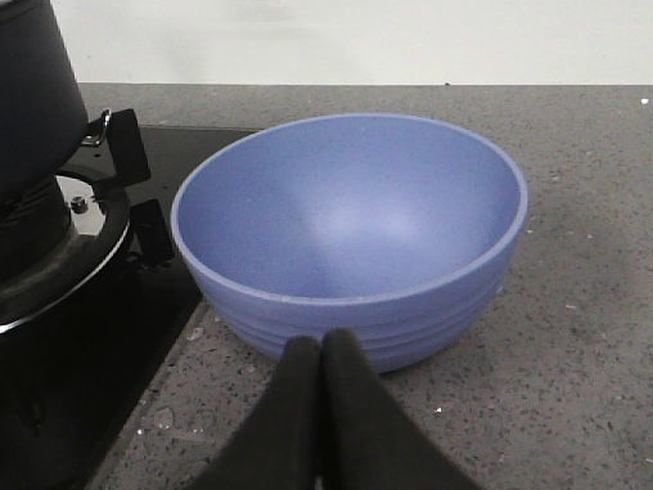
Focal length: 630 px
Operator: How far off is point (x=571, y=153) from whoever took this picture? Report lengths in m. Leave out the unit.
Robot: 0.414
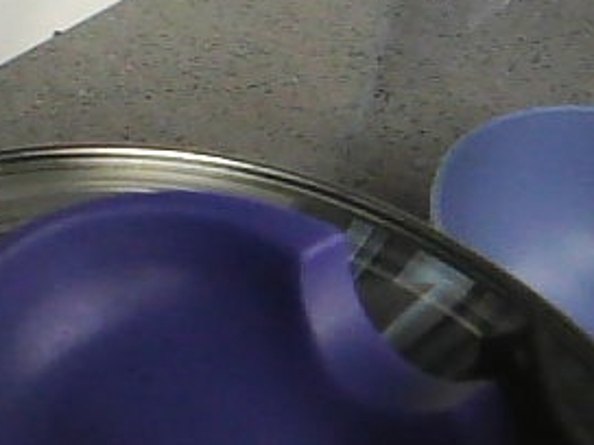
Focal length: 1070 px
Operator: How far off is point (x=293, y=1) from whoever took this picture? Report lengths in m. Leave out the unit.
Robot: 0.555
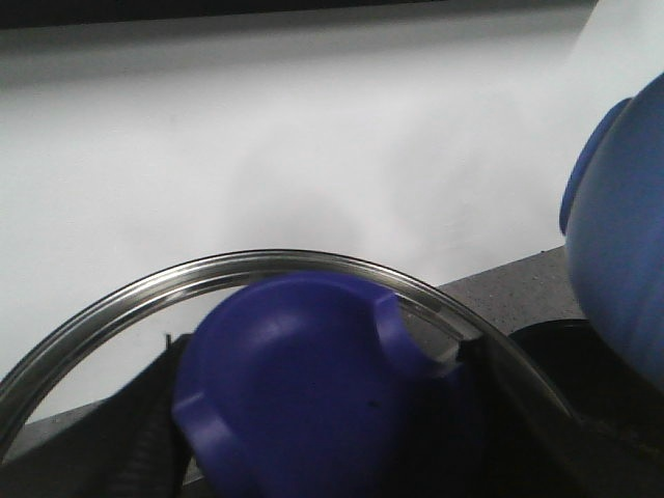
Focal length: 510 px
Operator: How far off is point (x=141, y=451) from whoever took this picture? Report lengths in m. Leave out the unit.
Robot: 0.073
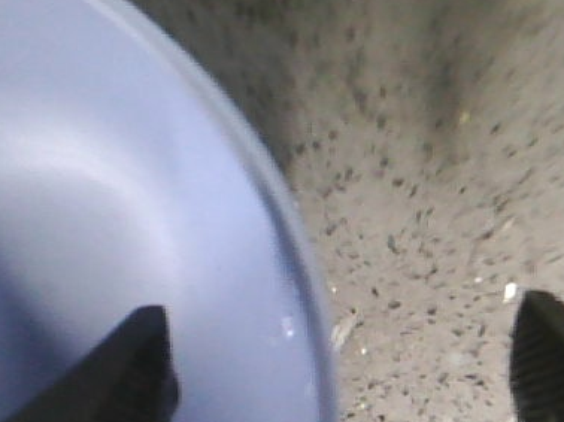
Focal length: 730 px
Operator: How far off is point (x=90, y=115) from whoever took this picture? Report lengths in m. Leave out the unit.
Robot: 0.162
